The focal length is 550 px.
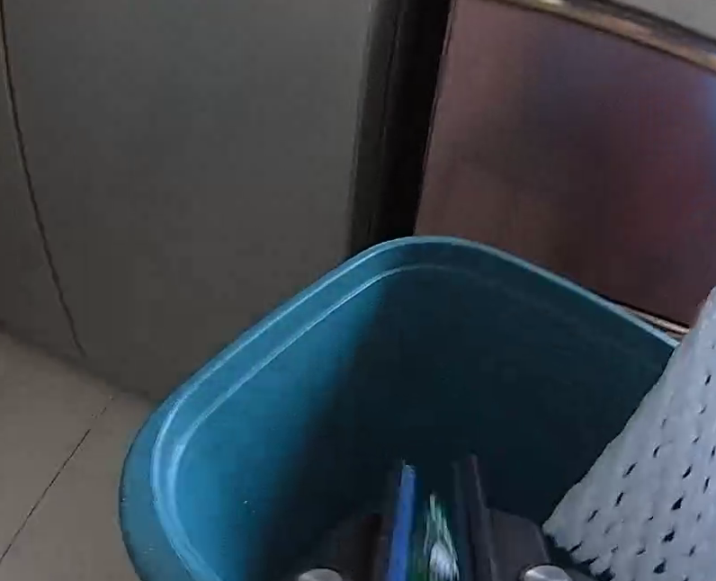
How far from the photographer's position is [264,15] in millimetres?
444

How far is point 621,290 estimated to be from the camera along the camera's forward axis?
58.0cm

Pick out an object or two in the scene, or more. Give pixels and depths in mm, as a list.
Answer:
- teal bin [280, 383]: 214 mm

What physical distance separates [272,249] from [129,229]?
0.216 meters

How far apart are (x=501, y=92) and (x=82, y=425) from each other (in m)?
0.880

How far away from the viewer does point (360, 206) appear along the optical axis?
568 mm

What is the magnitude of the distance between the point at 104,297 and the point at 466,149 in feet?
1.858

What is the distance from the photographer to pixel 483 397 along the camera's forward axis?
260 mm

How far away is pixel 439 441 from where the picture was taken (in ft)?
0.927

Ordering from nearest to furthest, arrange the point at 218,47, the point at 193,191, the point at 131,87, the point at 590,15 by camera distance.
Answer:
the point at 590,15 → the point at 218,47 → the point at 131,87 → the point at 193,191

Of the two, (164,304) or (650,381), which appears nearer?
(650,381)

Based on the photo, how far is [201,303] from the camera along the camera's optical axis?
707 mm

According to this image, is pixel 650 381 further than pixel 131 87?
No

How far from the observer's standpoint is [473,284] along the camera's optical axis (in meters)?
0.242

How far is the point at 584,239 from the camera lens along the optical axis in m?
0.563

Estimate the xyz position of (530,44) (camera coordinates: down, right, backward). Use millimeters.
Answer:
(-233, 153, -464)

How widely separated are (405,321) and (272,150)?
331 mm

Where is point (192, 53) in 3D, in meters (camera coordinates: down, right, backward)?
(-0.231, -0.165, -0.490)
